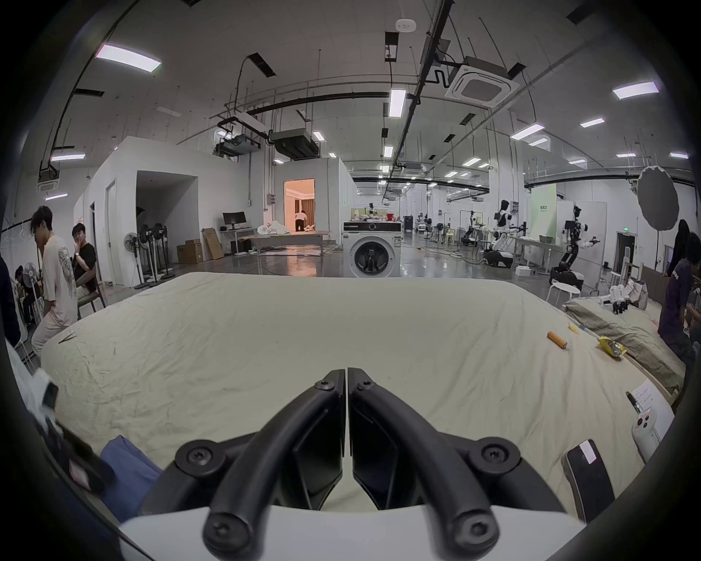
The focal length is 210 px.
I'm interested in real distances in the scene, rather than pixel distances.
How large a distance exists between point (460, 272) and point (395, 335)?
11.643 ft

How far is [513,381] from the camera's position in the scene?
29.3 centimetres

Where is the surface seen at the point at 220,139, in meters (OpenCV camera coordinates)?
(-3.918, -4.264, 4.462)

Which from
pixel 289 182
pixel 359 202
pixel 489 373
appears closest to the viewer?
pixel 489 373

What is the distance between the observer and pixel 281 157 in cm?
623.4

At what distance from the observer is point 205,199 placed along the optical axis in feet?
14.351

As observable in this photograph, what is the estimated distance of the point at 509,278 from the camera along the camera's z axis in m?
3.055

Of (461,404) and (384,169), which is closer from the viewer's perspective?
(461,404)

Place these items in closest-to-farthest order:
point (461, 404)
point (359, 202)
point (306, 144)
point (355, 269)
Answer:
point (461, 404)
point (355, 269)
point (306, 144)
point (359, 202)

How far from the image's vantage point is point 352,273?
2.102 meters

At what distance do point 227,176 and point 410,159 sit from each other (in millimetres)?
6532

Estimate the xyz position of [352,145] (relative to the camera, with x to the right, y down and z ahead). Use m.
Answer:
(0.059, -5.169, 6.836)

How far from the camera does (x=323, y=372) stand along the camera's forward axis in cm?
36.8

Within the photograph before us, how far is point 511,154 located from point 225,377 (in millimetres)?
8136

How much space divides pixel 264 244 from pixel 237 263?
9.195 ft

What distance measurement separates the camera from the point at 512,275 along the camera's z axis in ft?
10.621

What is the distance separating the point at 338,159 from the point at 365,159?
5.060 ft

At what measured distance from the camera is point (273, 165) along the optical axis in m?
6.087

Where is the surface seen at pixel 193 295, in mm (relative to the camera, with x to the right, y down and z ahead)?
(-677, 62, 723)

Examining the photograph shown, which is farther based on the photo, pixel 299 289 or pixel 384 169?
pixel 384 169

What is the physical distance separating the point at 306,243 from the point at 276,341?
1.745 metres

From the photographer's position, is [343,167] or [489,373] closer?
[489,373]

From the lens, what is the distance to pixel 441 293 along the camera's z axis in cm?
78.0
